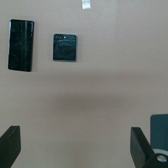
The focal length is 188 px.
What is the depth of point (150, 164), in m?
0.100
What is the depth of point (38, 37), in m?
0.578
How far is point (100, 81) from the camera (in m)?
0.593
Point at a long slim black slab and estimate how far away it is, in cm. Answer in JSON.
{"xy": [21, 45], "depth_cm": 57.3}
